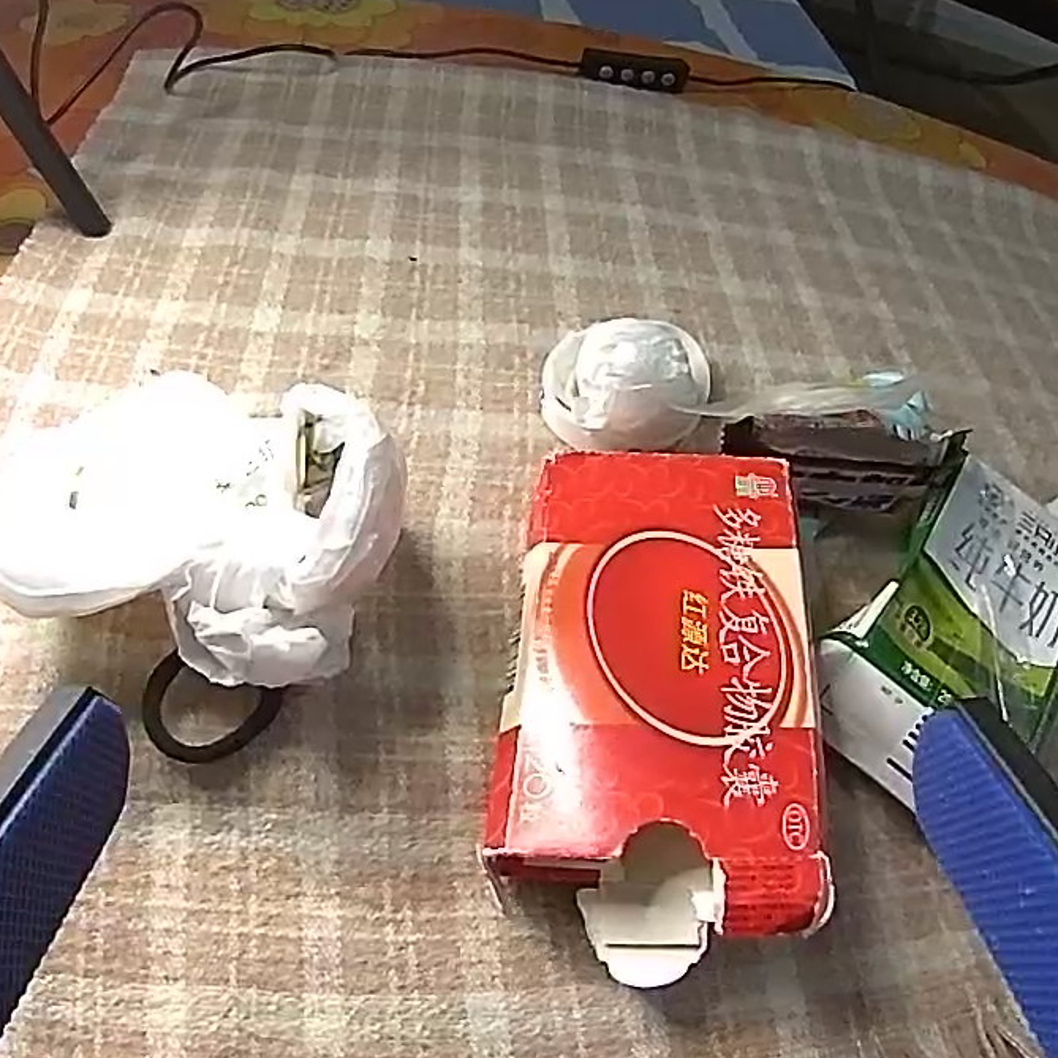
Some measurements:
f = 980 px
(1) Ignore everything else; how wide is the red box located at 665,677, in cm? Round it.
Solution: 8 cm.
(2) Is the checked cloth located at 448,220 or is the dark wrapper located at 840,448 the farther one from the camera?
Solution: The checked cloth.
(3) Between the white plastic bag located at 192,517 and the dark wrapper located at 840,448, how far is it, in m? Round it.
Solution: 0.20 m.
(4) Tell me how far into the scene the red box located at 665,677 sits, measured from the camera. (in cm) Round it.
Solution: 24 cm.
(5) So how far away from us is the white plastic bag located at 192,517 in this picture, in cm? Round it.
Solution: 24 cm.
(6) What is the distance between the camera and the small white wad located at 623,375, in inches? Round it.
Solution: 12 in.
